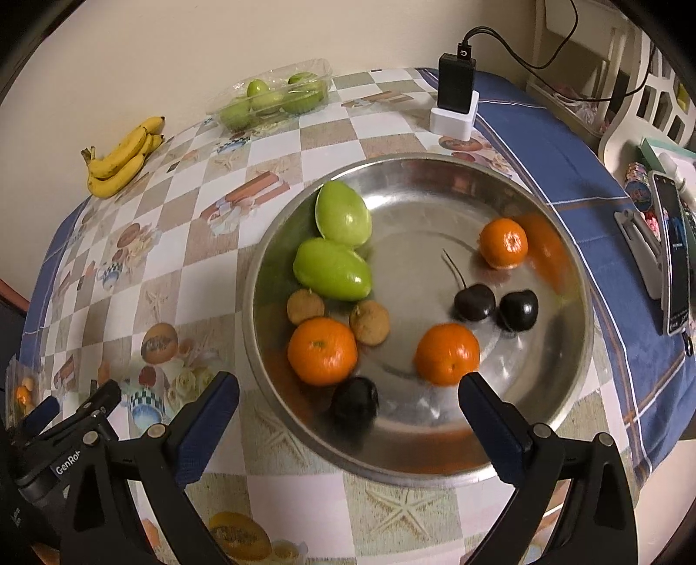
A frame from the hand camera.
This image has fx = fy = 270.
### Give me the range from the camera to the white block. If something is missing from the image, reply "not visible".
23.6 cm

### Do you have the steel bowl in sight?
Yes

### Which of the point at <517, 282> and the point at <531, 299> is the camera farther from?
The point at <517, 282>

